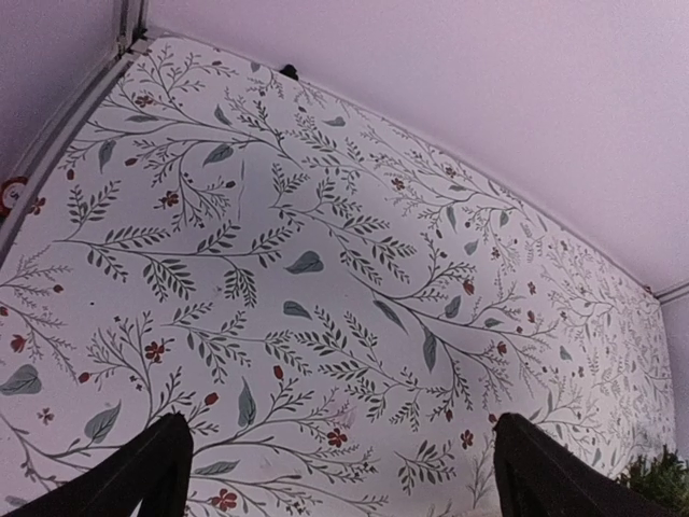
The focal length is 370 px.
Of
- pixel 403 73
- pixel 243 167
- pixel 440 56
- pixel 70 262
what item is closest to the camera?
pixel 70 262

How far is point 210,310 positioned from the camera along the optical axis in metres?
0.24

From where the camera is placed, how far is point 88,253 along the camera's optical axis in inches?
8.36

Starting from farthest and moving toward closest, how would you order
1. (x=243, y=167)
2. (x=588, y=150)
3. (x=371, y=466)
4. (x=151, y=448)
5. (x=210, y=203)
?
(x=588, y=150) → (x=243, y=167) → (x=210, y=203) → (x=371, y=466) → (x=151, y=448)

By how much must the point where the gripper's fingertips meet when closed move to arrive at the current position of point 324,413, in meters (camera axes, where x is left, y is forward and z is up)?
(0.012, 0.151, -0.061)

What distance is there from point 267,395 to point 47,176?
0.24 m

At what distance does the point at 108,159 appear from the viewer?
24.2cm

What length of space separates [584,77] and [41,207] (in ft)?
1.75

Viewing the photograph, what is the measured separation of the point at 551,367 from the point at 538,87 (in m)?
0.33

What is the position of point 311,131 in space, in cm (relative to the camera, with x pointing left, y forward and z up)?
(2.9, 34.7, 12.0)

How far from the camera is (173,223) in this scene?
0.25 m

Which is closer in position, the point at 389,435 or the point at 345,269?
the point at 389,435

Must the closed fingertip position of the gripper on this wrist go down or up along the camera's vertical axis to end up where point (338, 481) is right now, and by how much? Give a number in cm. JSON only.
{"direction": "down", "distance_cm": 11.0}

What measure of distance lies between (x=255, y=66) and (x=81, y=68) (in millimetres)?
188

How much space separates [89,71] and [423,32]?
345mm

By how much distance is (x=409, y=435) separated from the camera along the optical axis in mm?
265

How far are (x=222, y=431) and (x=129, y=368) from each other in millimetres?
72

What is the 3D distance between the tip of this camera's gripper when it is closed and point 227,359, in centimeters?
15.8

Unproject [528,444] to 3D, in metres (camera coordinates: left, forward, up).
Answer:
(-0.046, 0.074, -0.047)

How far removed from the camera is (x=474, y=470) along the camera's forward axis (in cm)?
27.6

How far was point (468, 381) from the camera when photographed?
31.1 centimetres

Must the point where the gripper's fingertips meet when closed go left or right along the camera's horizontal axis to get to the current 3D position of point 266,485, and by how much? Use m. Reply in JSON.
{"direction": "left", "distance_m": 0.050}

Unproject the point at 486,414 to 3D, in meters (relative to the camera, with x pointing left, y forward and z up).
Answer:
(-0.136, 0.306, -0.151)

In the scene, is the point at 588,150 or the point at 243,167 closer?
the point at 243,167

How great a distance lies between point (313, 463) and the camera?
22.6 centimetres

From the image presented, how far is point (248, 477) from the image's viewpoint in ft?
0.67

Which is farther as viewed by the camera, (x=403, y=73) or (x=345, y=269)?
(x=403, y=73)
